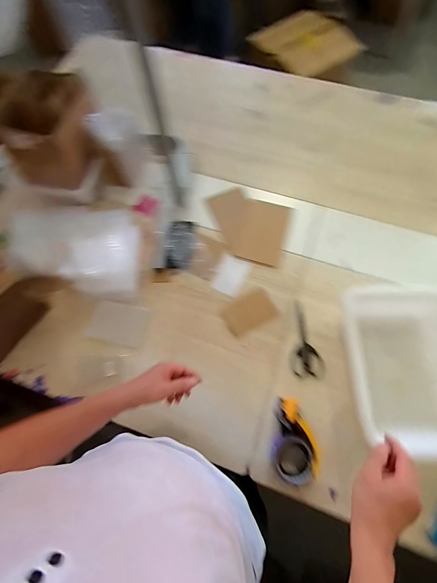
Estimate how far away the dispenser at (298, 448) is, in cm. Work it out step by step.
Edges: (293, 399), (293, 486)
Actual size across the line of sight ≈ 19.7 cm
Apparent size = 486 - 399 = 87 px
Focal length ≈ 270 px
Distance from the camera = focal length · actual size / apparent size = 270 · 19.7 / 87 = 61.1 cm
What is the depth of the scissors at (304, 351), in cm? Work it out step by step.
Edges: (298, 302), (298, 377)
Actual size across the line of sight ≈ 20.4 cm
Apparent size = 377 - 302 = 75 px
Distance from the camera = focal length · actual size / apparent size = 270 · 20.4 / 75 = 73.4 cm
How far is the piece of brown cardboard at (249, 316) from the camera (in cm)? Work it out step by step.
Edges: (225, 324), (271, 299)
Actual size across the line of sight ≈ 14.7 cm
Apparent size = √((271 - 225)² + (324 - 299)²) = 52 px
Distance from the camera = focal length · actual size / apparent size = 270 · 14.7 / 52 = 76.3 cm
